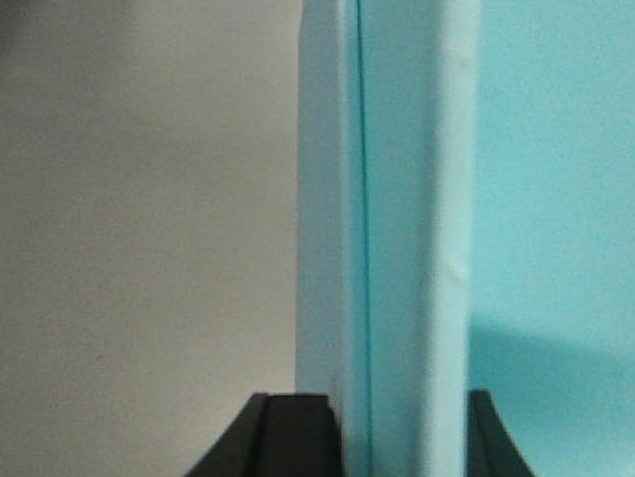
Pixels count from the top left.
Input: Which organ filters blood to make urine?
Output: The kidney
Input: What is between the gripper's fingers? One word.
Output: Bin
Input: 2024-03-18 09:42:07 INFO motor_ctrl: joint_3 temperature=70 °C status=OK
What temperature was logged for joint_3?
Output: The logged temperature for joint_3 was 70 °C.
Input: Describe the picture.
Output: A blurry close-up shows the edge of a light blue plastic container above a plain greyish surface, with dark gripper fingers at the bottom.
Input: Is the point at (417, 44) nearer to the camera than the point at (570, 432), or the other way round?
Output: point at (417, 44)
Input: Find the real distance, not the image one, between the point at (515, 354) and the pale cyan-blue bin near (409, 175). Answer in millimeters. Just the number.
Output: 103
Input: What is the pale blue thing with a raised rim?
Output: Probably a plastic bin
